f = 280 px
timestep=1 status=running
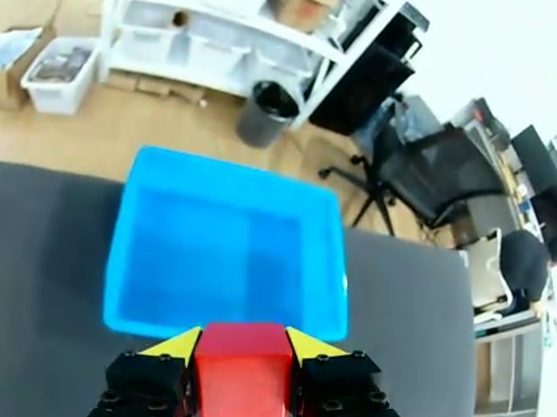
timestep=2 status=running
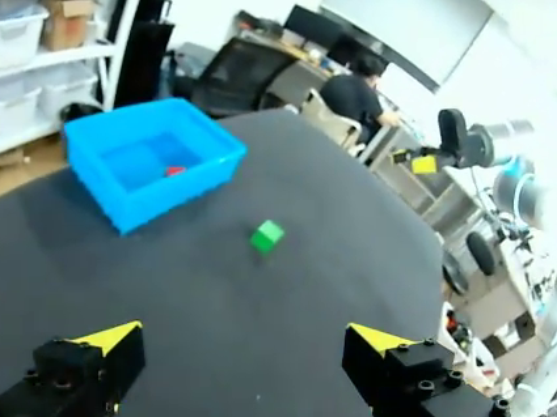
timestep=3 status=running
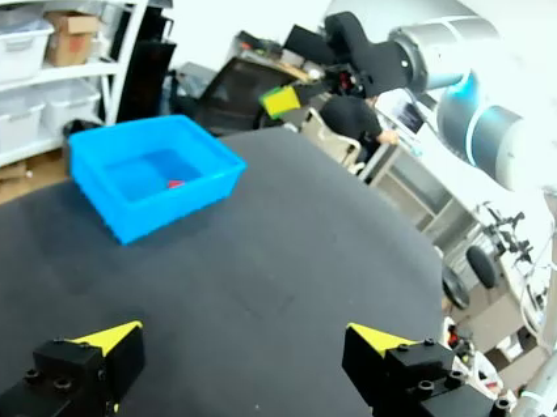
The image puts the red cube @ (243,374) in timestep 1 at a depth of 8 cm.
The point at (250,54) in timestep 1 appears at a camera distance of 122 cm.
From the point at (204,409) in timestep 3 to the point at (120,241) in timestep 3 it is 22 cm.
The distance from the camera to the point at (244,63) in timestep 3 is 115 cm.
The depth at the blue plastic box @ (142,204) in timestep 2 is 29 cm.
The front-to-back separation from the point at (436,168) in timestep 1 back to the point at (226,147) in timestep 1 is 27 cm.
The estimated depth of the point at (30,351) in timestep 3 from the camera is 15 cm.
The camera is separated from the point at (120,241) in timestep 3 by 30 cm.
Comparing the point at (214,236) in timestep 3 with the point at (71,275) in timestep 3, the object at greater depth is the point at (214,236) in timestep 3.
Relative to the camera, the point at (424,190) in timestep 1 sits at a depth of 115 cm.
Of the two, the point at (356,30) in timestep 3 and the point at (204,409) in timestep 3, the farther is the point at (356,30) in timestep 3.
